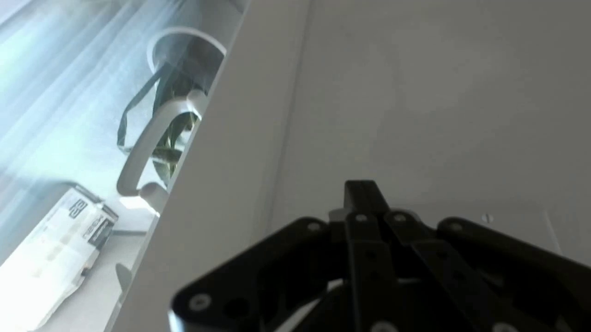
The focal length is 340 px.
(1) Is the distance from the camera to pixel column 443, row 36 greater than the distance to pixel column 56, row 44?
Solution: Nope.
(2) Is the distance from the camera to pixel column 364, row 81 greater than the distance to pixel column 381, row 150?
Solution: Yep.
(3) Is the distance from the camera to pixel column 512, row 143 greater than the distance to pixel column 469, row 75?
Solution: Nope.
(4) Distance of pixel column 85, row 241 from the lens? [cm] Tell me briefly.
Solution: Depth: 230.6 cm.
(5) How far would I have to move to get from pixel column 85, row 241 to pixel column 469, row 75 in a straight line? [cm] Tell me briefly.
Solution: approx 263.4 cm
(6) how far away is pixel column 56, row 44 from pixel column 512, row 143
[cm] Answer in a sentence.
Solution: I get 131.5 cm.
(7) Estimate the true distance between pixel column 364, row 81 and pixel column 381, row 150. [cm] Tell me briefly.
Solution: About 8.9 cm, straight-line.
